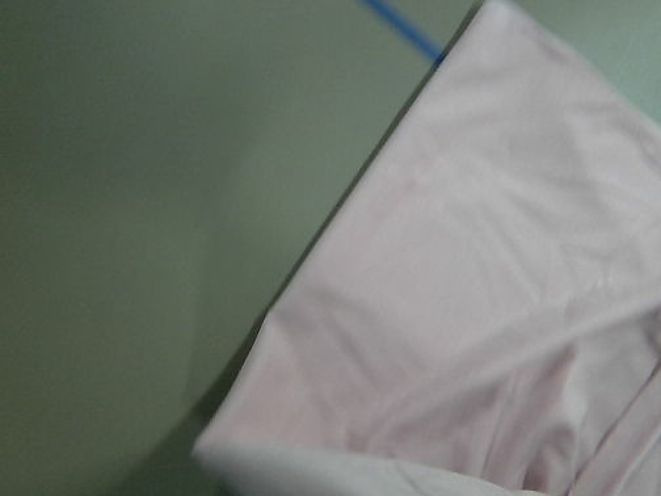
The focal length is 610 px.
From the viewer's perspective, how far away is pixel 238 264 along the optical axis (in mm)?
335

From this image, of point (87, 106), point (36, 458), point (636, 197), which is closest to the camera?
point (36, 458)

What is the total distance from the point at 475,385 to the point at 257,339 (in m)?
0.132

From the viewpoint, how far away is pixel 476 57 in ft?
1.242

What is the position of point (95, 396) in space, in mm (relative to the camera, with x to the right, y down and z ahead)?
(-119, 75, 313)

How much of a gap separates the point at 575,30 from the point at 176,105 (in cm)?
26.5

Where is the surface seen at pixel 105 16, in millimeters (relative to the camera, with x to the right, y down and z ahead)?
(-122, -125, 331)

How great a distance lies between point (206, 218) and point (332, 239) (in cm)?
7.1

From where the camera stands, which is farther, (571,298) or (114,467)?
(571,298)

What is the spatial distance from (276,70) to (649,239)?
267 millimetres

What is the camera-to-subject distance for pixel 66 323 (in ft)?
1.028

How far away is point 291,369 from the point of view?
0.337 m

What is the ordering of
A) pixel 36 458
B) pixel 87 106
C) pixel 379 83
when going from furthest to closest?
pixel 379 83 → pixel 87 106 → pixel 36 458

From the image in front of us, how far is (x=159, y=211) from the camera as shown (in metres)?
0.328

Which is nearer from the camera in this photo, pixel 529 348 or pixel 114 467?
pixel 114 467

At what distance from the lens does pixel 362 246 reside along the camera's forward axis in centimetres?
35.3

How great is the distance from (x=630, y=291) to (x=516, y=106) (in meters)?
0.141

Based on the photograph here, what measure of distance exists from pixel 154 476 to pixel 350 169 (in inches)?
7.69

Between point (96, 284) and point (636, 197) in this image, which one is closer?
point (96, 284)

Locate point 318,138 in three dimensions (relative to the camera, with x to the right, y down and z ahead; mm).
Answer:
(-7, -64, 353)

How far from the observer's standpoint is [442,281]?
362mm

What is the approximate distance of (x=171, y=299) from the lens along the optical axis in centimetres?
32.6

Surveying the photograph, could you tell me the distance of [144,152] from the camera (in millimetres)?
329
